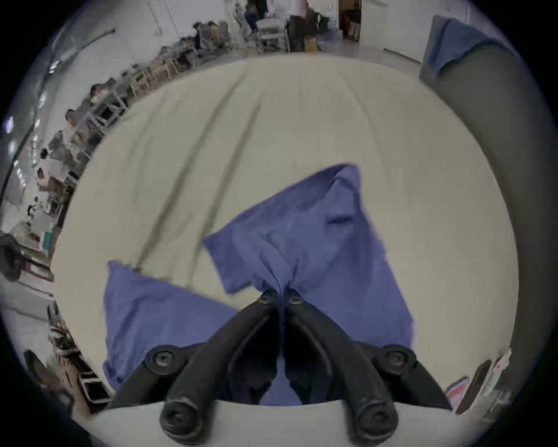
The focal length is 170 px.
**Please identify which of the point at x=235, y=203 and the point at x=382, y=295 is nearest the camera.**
The point at x=382, y=295

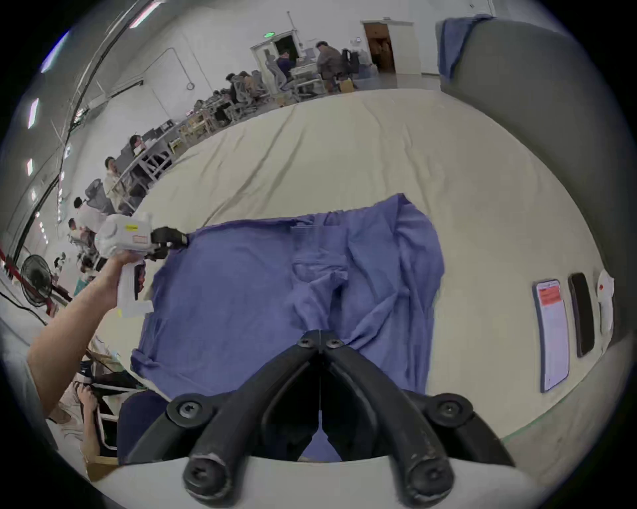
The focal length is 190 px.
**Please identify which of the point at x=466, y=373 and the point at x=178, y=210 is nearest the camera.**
The point at x=466, y=373

